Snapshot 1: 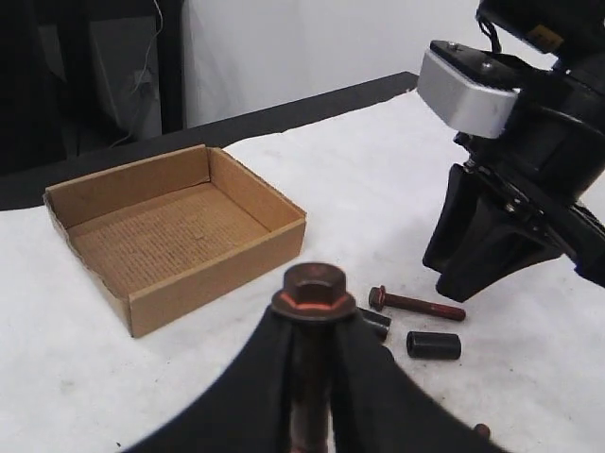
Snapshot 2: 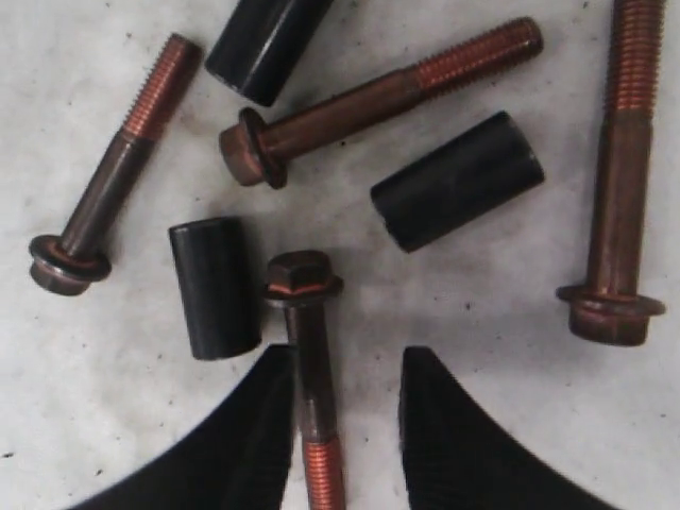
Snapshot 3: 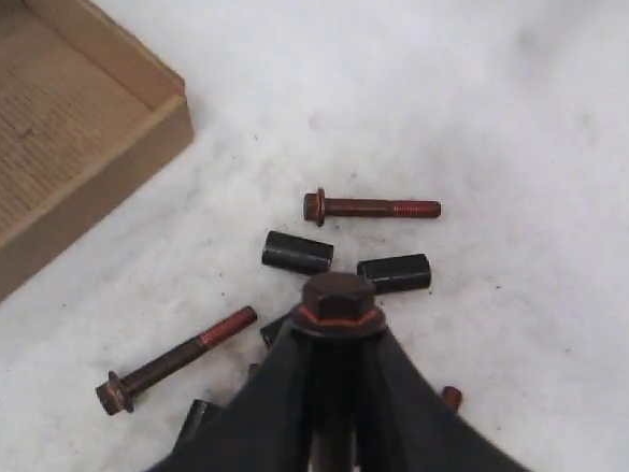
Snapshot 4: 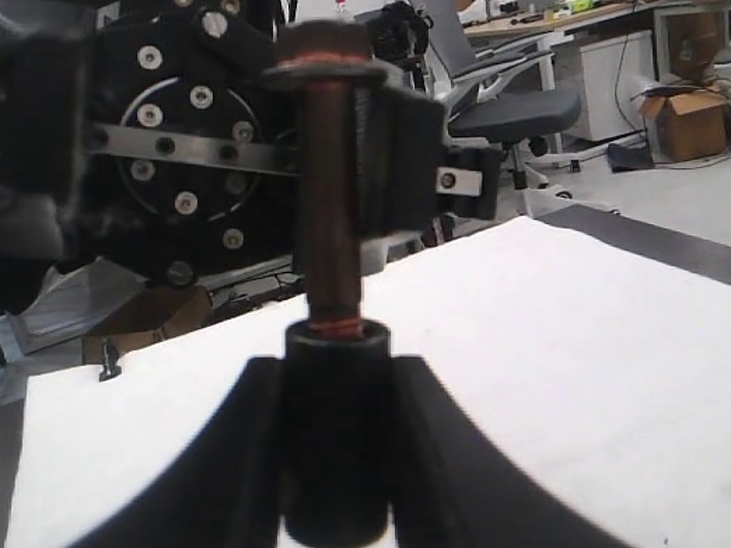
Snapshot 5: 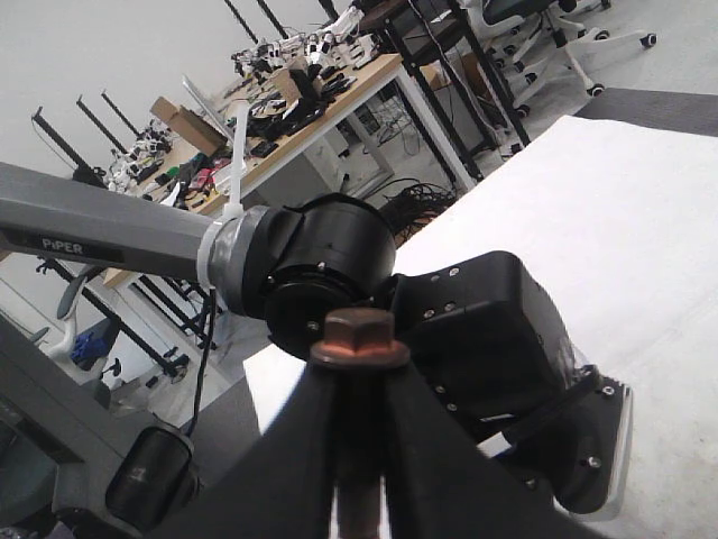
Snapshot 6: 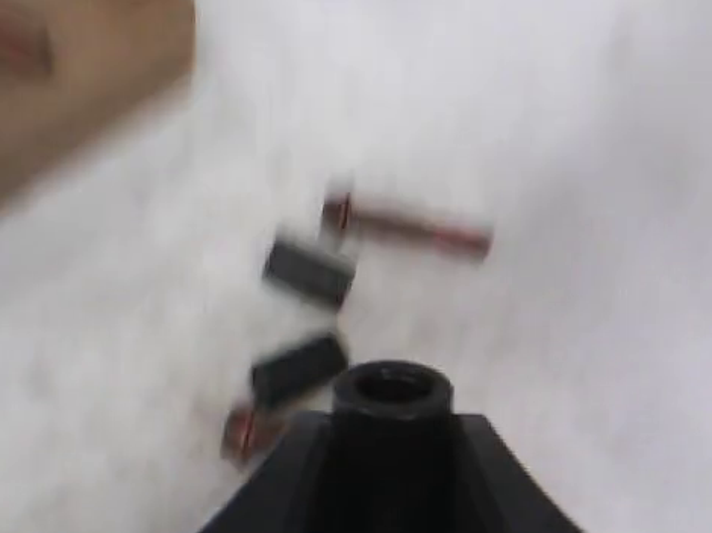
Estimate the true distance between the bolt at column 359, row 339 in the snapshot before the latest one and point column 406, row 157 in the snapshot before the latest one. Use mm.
3008
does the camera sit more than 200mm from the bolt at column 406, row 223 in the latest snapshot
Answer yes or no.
yes
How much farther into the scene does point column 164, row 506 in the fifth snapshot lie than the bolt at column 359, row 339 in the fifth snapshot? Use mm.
342
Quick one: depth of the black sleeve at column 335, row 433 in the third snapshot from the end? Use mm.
107
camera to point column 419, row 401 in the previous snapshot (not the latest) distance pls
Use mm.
95
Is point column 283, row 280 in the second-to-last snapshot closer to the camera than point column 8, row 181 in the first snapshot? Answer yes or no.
yes
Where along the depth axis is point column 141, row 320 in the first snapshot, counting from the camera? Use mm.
312
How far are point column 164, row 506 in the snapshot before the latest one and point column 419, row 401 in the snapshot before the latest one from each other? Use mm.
432
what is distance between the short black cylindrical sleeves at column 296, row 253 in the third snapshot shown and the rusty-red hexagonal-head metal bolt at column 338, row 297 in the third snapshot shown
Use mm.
172
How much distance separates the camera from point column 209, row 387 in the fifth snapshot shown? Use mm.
2292
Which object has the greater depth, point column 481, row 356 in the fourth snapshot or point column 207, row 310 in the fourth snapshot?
point column 207, row 310 in the fourth snapshot
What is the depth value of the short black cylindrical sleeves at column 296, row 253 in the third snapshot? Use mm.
277
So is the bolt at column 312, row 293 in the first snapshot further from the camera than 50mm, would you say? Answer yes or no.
yes
